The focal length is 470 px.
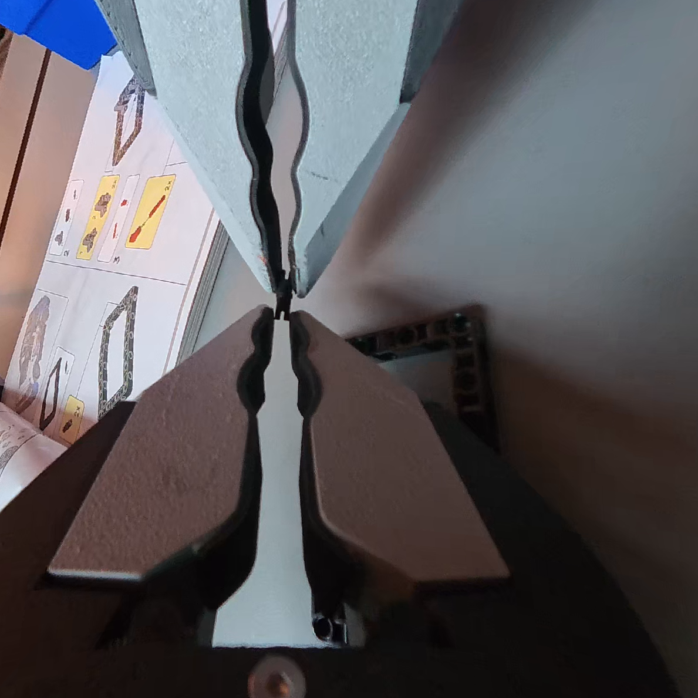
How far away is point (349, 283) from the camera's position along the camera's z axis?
0.167m

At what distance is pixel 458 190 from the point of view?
153 mm

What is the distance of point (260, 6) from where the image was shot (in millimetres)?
106

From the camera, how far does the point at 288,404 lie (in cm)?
16.9

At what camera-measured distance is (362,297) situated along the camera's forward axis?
6.40 inches

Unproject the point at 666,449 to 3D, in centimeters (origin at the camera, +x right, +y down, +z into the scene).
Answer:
(6.5, 2.2, 11.1)

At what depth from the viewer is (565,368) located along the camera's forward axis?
0.411 feet

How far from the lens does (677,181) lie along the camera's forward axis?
0.123 meters

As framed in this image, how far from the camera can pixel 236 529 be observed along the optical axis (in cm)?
6.8

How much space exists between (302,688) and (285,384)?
12.6 centimetres

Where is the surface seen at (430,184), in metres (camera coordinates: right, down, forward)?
(0.024, -0.053, 0.159)

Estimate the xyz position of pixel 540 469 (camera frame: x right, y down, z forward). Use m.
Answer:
(0.045, 0.030, 0.122)

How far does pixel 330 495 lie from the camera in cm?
7.6
